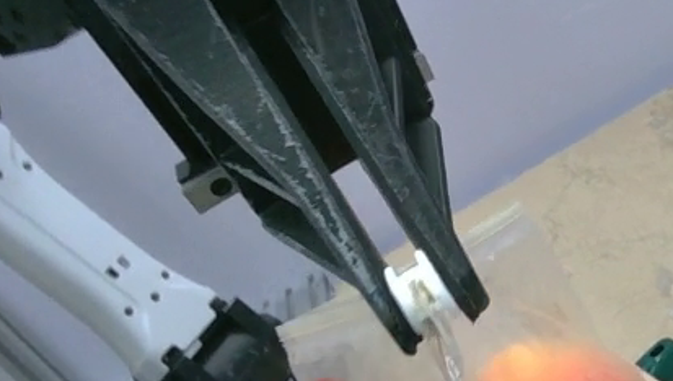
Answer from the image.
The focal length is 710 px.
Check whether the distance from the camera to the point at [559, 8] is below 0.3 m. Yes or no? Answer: No.
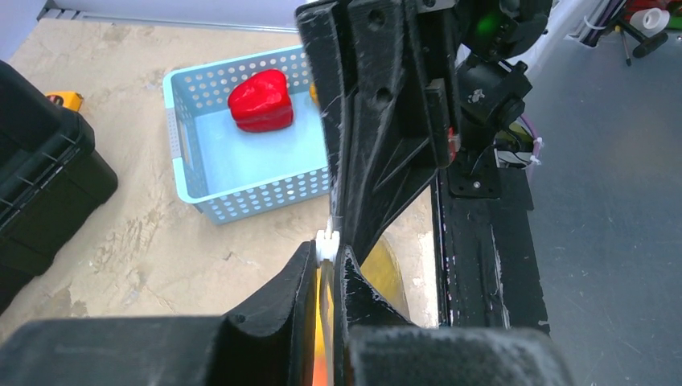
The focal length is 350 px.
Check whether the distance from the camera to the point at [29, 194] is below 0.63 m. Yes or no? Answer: Yes.
